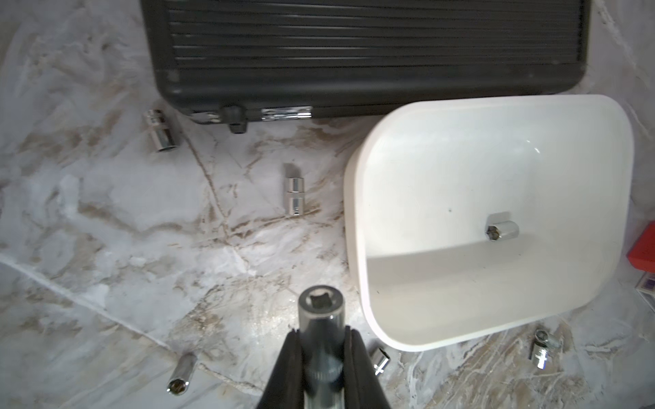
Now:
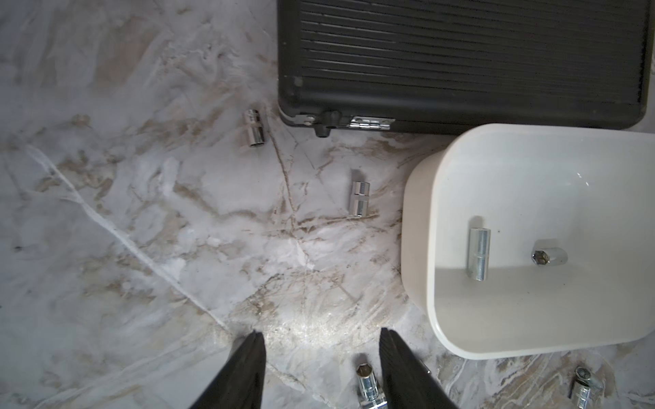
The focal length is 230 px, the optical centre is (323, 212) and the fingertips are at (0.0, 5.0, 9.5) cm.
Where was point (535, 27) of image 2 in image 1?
out of view
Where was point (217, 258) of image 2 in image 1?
[145, 278]
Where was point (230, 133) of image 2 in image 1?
[135, 139]
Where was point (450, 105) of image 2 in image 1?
[367, 85]
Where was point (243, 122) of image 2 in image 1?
[146, 125]
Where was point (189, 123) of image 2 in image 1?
[82, 132]
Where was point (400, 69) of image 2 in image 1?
[299, 49]
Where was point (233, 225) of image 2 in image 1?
[157, 241]
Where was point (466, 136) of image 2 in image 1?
[389, 119]
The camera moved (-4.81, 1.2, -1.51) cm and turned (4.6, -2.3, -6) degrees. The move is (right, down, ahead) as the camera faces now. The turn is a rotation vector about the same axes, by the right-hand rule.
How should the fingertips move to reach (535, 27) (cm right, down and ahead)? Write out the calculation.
Match in image 1: out of view, so can't triangulate
Estimated depth: about 16.5 cm
Right of the camera: about 15.1 cm
Down from the camera: about -12.5 cm
Offset = (right, down, depth) - fingertips = (15.1, -12.5, 16.5) - (0.0, 5.0, 9.5) = (15.1, -17.5, 7.0) cm
Between the fingers? no
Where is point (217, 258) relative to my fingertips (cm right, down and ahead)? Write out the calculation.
Match in image 1: (145, 278)
Lens distortion: small
Without the rotation = (145, 278) rotated by (-4.6, 2.3, 6) degrees = (149, 278)
Shift in x = 149 - 217 = -68 px
Pixels from centre = 149 - 323 = -174 px
Depth = (focal length * move right - pixels from centre * move ahead) / shift = (230 * (-4.81) - (-174) * (-1.51)) / (-68) = (-1106.3 - 262.74) / (-68) = -1369.04 / (-68) = 20.1 cm
Right of the camera: about -9.2 cm
Down from the camera: about 3.7 cm
Offset = (right, down, depth) - fingertips = (-9.2, 3.7, 20.1) - (0.0, 5.0, 9.5) = (-9.2, -1.3, 10.6) cm
Between the fingers? no
